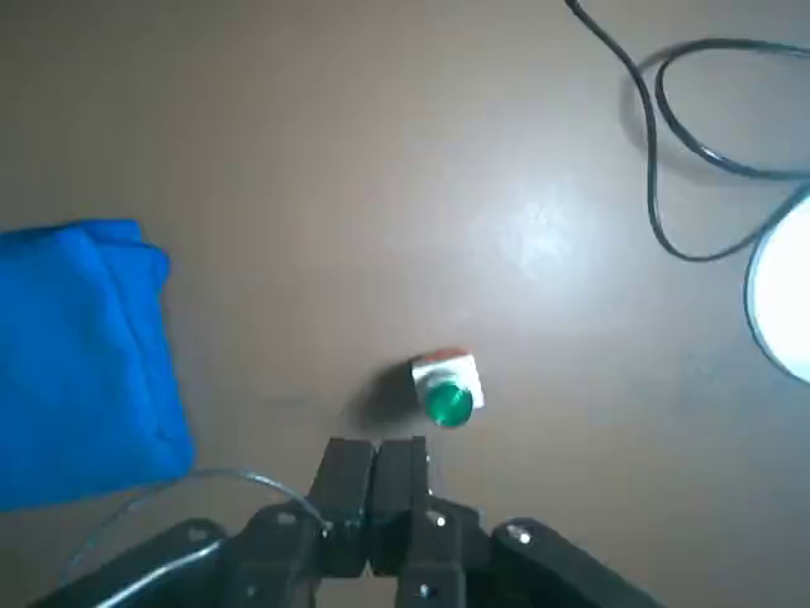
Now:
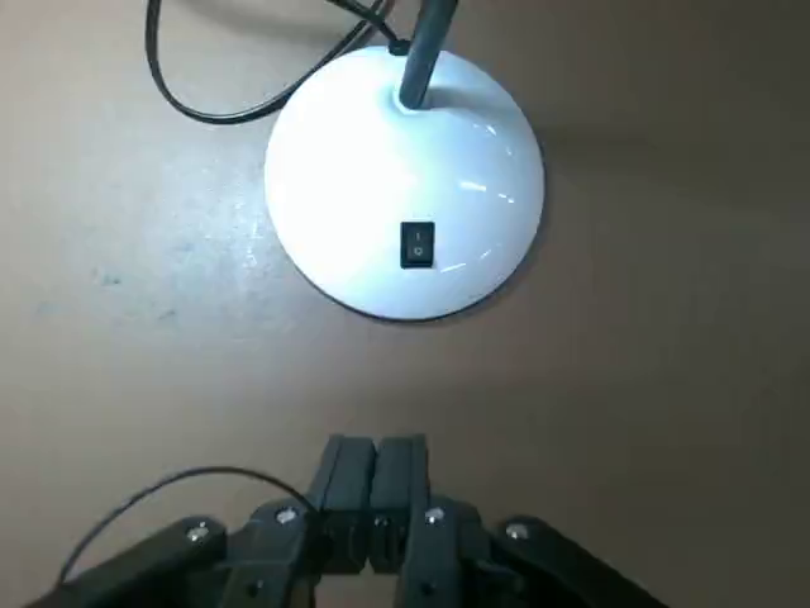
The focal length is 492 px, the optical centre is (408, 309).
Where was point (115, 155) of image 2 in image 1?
[632, 297]
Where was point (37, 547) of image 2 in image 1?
[610, 558]
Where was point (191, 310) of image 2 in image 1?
[695, 400]
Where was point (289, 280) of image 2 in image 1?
[764, 370]
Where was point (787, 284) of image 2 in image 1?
out of view
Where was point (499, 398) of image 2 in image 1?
out of view
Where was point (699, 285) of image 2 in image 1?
out of view
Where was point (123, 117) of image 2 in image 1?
[635, 267]
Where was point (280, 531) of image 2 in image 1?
on the gripper
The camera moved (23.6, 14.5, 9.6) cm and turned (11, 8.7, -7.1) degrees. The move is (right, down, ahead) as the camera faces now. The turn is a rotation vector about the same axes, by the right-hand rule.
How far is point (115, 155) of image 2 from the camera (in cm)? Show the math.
In image 1: (632, 297)
Lens distortion: small
With the camera's turn undone = (632, 297) rotated by (-11, -8.7, 7.1) degrees = (544, 413)
Shift in x = 544 - 115 = 429 px
Pixels from centre = 544 - 408 = 136 px
Depth = (focal length * move right - pixels from centre * move ahead) / shift = (492 * 23.6 - 136 * 9.6) / 429 = (11611.2 - 1305.6) / 429 = 10305.6 / 429 = 24.0 cm
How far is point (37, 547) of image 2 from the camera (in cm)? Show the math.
In image 1: (610, 558)
Lens distortion: small
With the camera's turn undone = (610, 558) rotated by (-11, -8.7, 7.1) degrees = (507, 696)
Shift in x = 507 - 37 = 470 px
Pixels from centre = 507 - 408 = 99 px
Depth = (focal length * move right - pixels from centre * move ahead) / shift = (492 * 23.6 - 99 * 9.6) / 470 = (11611.2 - 950.4) / 470 = 10660.8 / 470 = 22.7 cm
